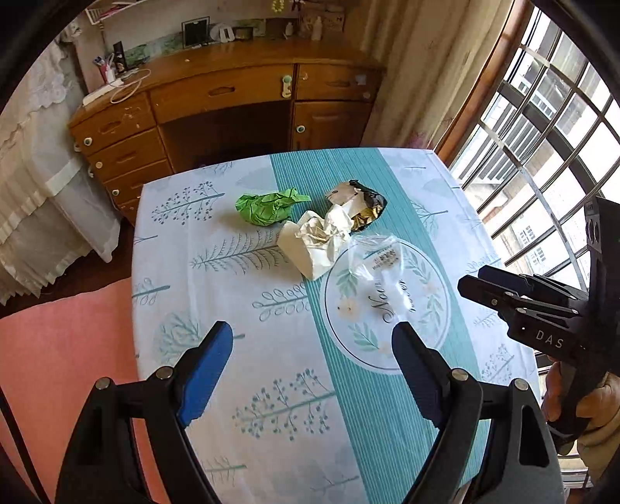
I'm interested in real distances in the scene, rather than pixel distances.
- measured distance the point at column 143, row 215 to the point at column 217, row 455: 378 millimeters
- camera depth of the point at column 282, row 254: 329 millimeters
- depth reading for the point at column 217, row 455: 202 millimeters
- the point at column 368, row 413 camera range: 249 millimeters
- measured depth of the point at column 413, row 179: 435 millimeters
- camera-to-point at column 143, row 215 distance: 329 millimeters
